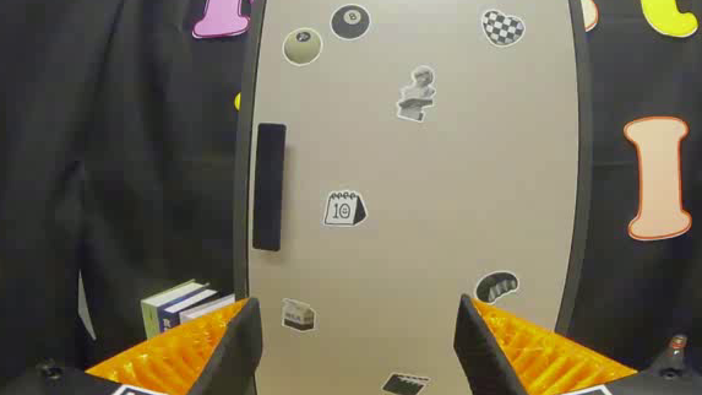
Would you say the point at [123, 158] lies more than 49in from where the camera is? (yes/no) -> No
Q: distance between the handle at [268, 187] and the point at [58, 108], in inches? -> About 33.6in
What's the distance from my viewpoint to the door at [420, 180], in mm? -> About 406mm
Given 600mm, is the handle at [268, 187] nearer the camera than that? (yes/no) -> Yes
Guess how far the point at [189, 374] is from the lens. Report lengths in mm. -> About 99mm
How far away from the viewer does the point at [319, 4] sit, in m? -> About 0.401m
